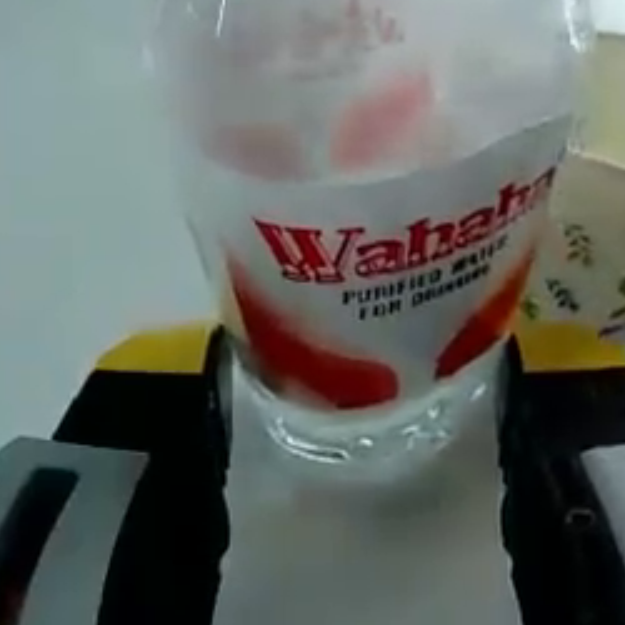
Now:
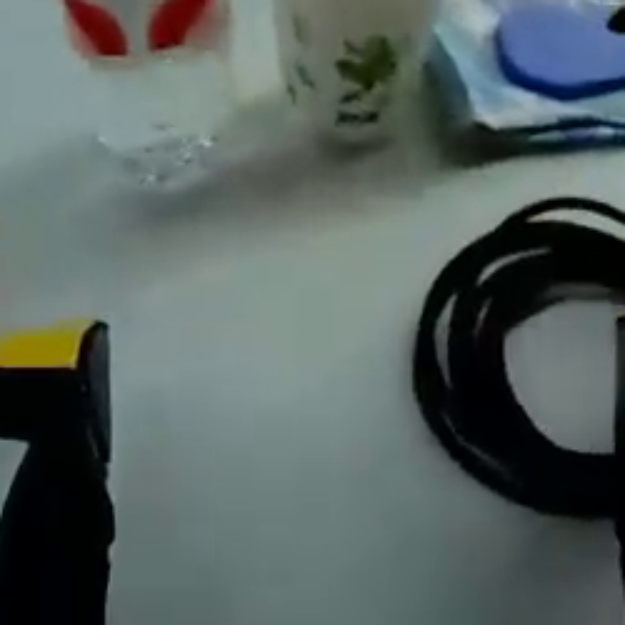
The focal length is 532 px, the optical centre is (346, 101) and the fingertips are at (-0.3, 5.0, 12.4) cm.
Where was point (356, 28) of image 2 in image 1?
out of view
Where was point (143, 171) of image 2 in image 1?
[337, 445]
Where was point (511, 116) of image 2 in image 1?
out of view
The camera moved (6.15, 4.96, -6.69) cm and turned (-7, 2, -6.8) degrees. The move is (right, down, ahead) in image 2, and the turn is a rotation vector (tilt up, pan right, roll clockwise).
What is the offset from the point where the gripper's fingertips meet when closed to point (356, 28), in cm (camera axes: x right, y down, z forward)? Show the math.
In image 1: out of view, so can't triangulate
Depth by eye ~ 17.4 cm
Right of the camera = (x - centre x) * depth / focal length = (356 - 346) * 17.4 / 532 = 0.3 cm
Down from the camera = (y - centre y) * depth / focal length = (28 - 101) * 17.4 / 532 = -2.4 cm
Offset = (right, down, depth) - fingertips = (0.3, -2.4, 17.4) - (-0.3, 5.0, 12.4) = (0.6, -7.4, 5.0) cm
Between the fingers? no
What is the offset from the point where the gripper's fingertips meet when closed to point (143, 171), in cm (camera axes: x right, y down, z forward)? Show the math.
In image 1: (337, 445)
Lens distortion: too large to triangulate
Depth by eye ~ 18.4 cm
Right of the camera ~ -7.5 cm
Down from the camera ~ 2.6 cm
Offset = (right, down, depth) - fingertips = (-7.5, 2.6, 18.4) - (-0.3, 5.0, 12.4) = (-7.2, -2.4, 6.0) cm
Between the fingers? no
